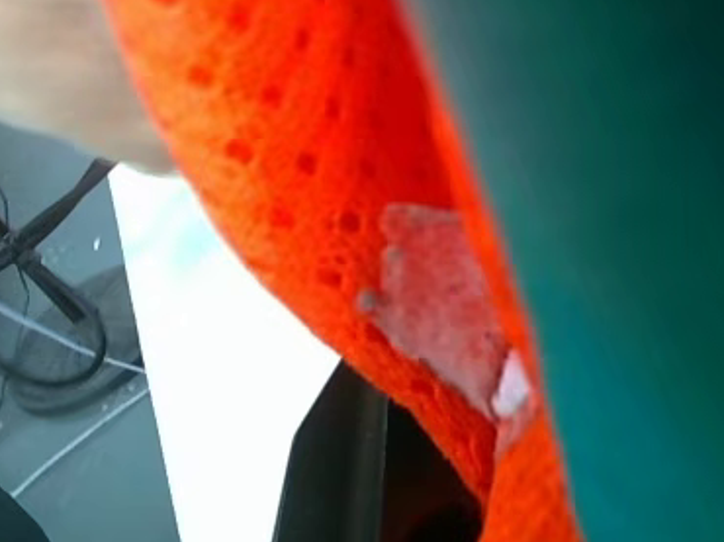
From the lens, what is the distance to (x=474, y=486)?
66mm

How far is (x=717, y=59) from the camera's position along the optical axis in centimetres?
5.1

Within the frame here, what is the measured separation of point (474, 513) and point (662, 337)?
0.022 metres

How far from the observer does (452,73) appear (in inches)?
2.26

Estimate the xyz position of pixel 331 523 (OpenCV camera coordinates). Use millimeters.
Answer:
(-2, 20, 62)

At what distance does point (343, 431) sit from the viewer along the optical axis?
0.067 m

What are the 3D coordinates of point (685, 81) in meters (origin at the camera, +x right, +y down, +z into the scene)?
(0.023, -0.013, 0.052)

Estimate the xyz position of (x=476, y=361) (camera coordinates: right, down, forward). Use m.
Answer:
(0.010, 0.008, 0.066)

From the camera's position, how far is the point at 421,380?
2.58 inches

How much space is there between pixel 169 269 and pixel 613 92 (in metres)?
0.291

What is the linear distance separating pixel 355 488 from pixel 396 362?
11 mm

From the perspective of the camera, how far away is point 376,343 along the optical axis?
0.213 feet

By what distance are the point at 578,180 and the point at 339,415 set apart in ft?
0.096

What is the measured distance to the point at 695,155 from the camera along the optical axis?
5.3cm

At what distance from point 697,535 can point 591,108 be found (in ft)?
0.110

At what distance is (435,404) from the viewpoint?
0.216 ft

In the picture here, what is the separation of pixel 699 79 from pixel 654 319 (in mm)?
18

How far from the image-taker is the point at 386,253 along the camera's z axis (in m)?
0.065
